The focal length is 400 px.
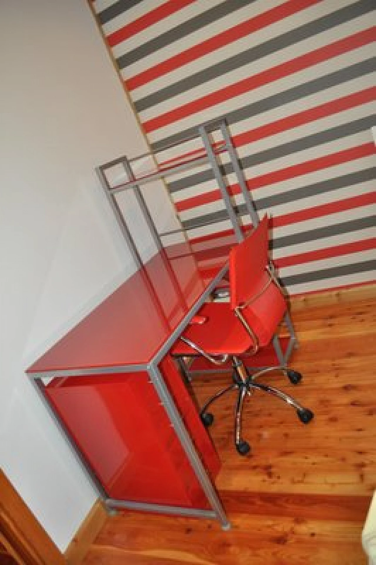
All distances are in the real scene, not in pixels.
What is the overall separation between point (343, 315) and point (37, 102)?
2211 mm

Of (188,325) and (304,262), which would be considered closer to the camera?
(188,325)

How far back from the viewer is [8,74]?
1844mm

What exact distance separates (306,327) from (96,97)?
198 centimetres

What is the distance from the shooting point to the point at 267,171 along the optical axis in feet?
8.54

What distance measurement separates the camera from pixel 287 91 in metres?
2.38

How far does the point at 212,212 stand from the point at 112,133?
86cm

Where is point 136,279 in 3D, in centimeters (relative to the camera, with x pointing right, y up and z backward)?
(-30, 2, -234)

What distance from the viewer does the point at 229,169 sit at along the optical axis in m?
2.69

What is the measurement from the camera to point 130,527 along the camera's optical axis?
181 cm

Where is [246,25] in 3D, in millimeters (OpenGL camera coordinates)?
(337, 1496, -2320)

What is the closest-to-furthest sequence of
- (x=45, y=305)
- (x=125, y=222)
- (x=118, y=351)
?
1. (x=118, y=351)
2. (x=45, y=305)
3. (x=125, y=222)

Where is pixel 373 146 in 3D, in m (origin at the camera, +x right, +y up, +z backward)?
(1.08, 0.79, -2.33)

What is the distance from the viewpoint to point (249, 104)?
2.48m

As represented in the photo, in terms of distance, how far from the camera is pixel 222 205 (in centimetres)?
281

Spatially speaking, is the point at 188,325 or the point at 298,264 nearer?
the point at 188,325

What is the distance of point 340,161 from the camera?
2428mm

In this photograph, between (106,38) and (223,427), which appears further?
(106,38)

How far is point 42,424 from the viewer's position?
1724mm

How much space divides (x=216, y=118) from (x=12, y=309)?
1.70m

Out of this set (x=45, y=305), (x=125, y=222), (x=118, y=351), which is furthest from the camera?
(x=125, y=222)

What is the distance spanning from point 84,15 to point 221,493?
9.10 ft

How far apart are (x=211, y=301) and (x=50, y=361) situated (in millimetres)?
1441
